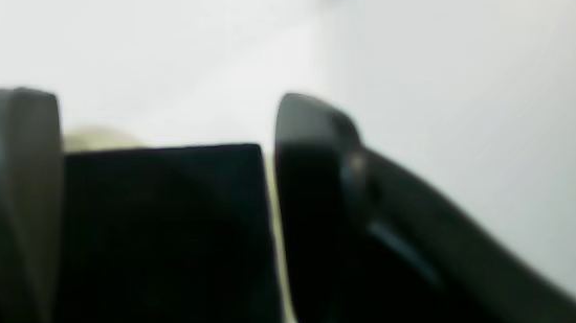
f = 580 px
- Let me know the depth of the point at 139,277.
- 0.119 metres
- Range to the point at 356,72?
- 0.140 metres
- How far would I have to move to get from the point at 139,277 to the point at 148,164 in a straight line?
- 0.024 metres
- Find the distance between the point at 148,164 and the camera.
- 0.121 metres
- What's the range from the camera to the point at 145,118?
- 0.122 metres
